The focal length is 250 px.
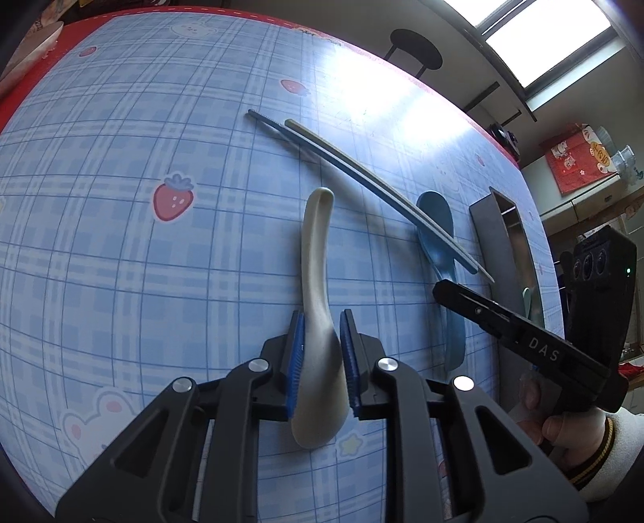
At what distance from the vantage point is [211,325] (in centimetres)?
11.1

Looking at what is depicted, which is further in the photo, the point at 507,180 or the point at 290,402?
the point at 507,180

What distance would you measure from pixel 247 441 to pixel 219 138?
0.549 ft

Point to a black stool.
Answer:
(415, 50)

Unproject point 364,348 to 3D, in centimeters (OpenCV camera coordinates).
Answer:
(1.6, 3.4, 9.0)

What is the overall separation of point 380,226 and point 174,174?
0.478 feet

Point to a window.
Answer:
(551,36)

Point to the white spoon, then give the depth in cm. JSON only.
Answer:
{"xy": [318, 289], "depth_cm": 13.0}

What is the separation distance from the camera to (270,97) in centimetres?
17.7

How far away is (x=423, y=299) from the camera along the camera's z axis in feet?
0.586

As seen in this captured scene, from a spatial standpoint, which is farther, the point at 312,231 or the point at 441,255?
the point at 441,255

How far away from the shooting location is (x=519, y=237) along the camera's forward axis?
0.263 meters

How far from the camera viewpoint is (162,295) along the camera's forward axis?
103mm

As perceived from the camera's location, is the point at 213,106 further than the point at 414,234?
No

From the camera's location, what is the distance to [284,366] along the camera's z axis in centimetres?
7.9

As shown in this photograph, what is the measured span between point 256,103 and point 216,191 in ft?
0.305

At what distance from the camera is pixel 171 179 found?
0.121 meters

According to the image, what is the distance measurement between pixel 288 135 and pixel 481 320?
0.191 m

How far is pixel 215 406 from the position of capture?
0.063 meters

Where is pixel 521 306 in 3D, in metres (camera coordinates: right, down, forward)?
(0.207, 0.050, 0.192)
